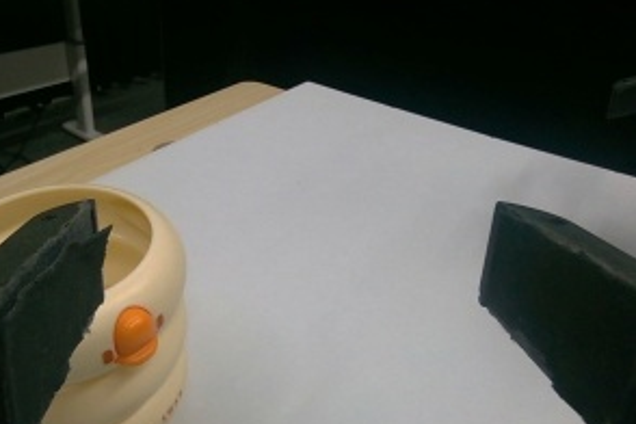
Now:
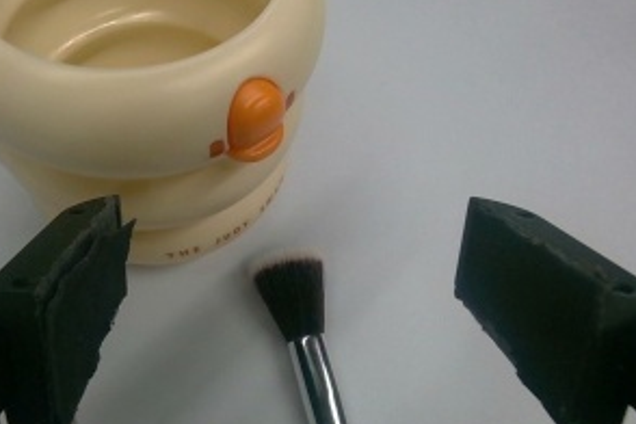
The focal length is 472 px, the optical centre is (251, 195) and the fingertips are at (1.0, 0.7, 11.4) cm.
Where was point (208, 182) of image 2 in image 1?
[111, 388]
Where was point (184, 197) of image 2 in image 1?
[94, 403]
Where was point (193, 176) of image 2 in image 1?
[99, 383]
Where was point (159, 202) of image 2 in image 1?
[72, 408]
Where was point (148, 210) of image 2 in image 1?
[63, 418]
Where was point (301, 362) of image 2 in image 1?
out of view
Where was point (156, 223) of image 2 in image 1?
out of view
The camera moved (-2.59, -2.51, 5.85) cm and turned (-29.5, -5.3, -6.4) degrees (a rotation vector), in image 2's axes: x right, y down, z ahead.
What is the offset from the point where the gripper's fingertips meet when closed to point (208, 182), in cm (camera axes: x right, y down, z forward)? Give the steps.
Match in image 1: (111, 388)
Lens distortion: small
Without the rotation = (111, 388) rotated by (29.5, 5.3, 6.4) degrees = (159, 121)
Disparity in y = 121 − 182 = -61 px
Pixels from centre = 121 − 195 = -74 px
Depth = (focal length × move down − pixels from centre × move ahead) / disparity = (472 × (-2.51) − (-74) × 5.85) / (-61) = (-1184.72 − (-432.9)) / (-61) = -751.82 / (-61) = 12.3 cm
Right of the camera = (x − centre x) × depth / focal length = (208 − 251) × 12.3 / 472 = -1.1 cm
Down from the camera = (y − centre y) × depth / focal length = (182 − 195) × 12.3 / 472 = -0.3 cm
Offset = (right, down, depth) − fingertips = (-1.1, -0.3, 12.3) − (1.0, 0.7, 11.4) = (-2.1, -1.0, 0.9) cm
Would the fingertips close on that exact spot? maybe
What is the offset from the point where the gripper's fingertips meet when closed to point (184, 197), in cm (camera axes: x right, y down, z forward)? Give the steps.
Match in image 1: (94, 403)
Lens distortion: small
Without the rotation = (94, 403) rotated by (29.5, 5.3, 6.4) degrees = (144, 132)
Disparity in y = 132 − 197 = -65 px
Pixels from centre = 132 − 195 = -63 px
Depth = (focal length × move down − pixels from centre × move ahead) / disparity = (472 × (-2.51) − (-63) × 5.85) / (-65) = (-1184.72 − (-368.55)) / (-65) = -816.17 / (-65) = 12.6 cm
Right of the camera = (x − centre x) × depth / focal length = (184 − 251) × 12.6 / 472 = -1.8 cm
Down from the camera = (y − centre y) × depth / focal length = (197 − 195) × 12.6 / 472 = 0.1 cm
Offset = (right, down, depth) − fingertips = (-1.8, 0.1, 12.6) − (1.0, 0.7, 11.4) = (-2.8, -0.6, 1.2) cm
Would the fingertips close on that exact spot? maybe
